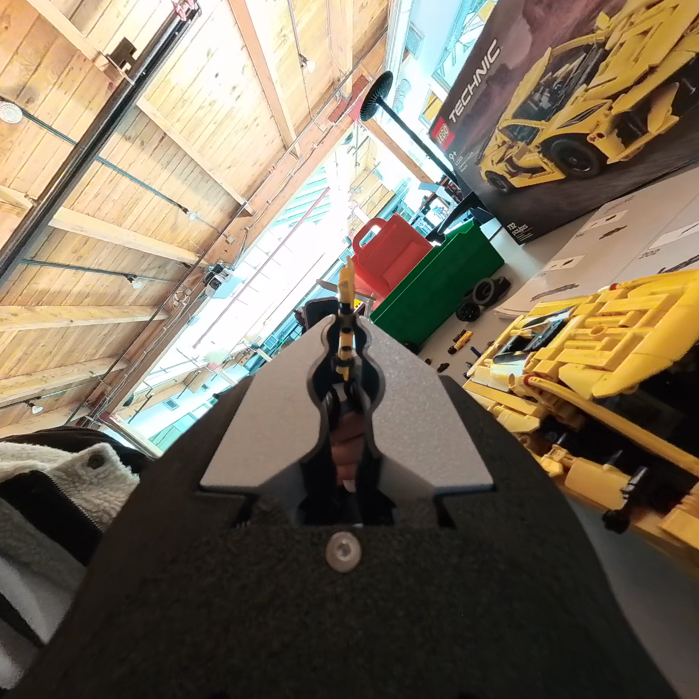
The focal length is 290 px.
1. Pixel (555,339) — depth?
Somewhere near 15.9 centimetres.
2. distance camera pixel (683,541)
Roughly 8.5 centimetres from the viewpoint.
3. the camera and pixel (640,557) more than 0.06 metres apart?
yes
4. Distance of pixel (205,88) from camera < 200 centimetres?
no
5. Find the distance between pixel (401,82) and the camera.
Estimated at 487.1 centimetres.
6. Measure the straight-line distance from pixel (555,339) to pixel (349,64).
Approximately 568.3 centimetres.
